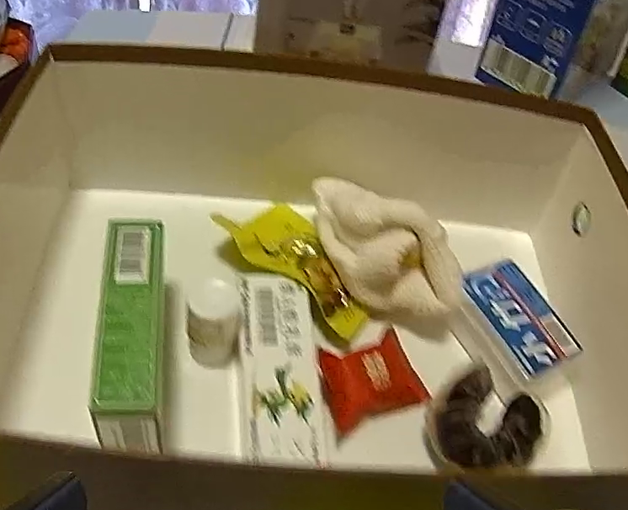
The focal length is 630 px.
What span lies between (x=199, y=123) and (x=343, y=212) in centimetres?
9.9

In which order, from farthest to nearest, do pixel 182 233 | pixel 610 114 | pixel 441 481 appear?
pixel 610 114 > pixel 182 233 > pixel 441 481

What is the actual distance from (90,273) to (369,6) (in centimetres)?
24.7

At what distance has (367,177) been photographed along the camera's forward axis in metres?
0.389

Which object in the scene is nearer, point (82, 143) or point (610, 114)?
point (82, 143)

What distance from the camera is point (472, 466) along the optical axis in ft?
0.891

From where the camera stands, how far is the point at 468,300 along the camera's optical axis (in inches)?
13.34

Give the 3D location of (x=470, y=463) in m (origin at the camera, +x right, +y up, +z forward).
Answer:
(0.073, -0.094, 0.272)

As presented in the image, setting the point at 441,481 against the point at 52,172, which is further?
the point at 52,172

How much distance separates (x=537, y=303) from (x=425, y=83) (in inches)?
5.43

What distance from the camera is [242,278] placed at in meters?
0.328

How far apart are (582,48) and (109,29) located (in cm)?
43.5

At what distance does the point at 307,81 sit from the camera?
338 mm

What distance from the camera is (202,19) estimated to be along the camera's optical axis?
0.580 m

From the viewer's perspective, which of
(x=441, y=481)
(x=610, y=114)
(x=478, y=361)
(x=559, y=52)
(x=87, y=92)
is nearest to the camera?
(x=441, y=481)

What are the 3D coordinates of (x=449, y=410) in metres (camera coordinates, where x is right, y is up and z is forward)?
(0.065, -0.072, 0.287)

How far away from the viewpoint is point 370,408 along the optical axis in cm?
30.1

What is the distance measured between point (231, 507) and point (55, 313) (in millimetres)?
181

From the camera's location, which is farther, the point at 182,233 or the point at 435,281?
the point at 182,233

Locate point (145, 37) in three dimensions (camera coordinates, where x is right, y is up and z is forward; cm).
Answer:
(-15.1, 20.5, 54.4)

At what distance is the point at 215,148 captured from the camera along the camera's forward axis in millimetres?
370

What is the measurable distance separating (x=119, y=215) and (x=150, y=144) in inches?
1.97

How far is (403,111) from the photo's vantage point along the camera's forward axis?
35.3 centimetres
